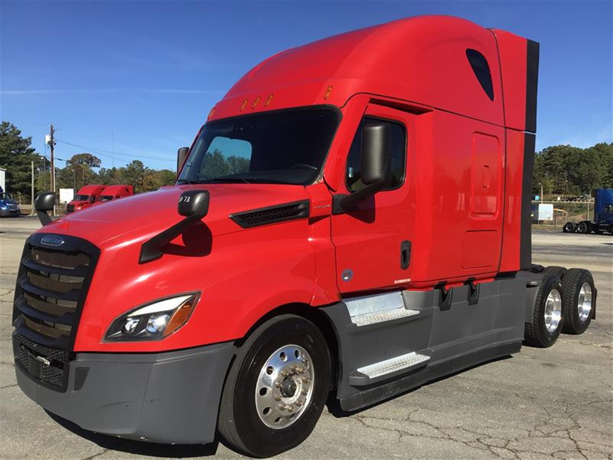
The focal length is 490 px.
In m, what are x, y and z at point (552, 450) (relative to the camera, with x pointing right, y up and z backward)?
(1.75, -1.57, -3.50)

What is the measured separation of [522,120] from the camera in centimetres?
556

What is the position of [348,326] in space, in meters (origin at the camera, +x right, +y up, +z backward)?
(0.31, -0.72, -3.67)

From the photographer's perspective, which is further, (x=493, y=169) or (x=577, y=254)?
(x=577, y=254)

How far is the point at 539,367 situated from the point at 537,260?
36.2 feet

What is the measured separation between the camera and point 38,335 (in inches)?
122

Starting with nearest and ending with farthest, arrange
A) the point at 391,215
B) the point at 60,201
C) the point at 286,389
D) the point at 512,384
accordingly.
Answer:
the point at 286,389 < the point at 391,215 < the point at 512,384 < the point at 60,201

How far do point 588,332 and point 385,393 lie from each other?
15.4 ft

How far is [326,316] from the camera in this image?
3.57 metres

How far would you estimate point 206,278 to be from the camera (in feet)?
9.61

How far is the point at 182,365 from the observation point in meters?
2.81

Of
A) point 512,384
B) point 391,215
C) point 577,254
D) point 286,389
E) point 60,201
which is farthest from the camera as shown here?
point 60,201

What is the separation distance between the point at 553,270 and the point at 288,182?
4.71 m

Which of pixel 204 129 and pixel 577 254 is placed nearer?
pixel 204 129

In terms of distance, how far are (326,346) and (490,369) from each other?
2636mm

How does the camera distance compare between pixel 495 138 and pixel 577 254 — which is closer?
pixel 495 138

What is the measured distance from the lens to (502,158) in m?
5.28

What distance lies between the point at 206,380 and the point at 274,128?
211cm

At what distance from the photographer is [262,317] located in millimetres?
3168

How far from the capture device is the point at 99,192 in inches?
1500

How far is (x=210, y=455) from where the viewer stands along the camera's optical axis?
3307 millimetres

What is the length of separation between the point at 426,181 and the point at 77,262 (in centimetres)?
288

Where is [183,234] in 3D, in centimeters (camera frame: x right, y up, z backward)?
(-75, -3, -299)
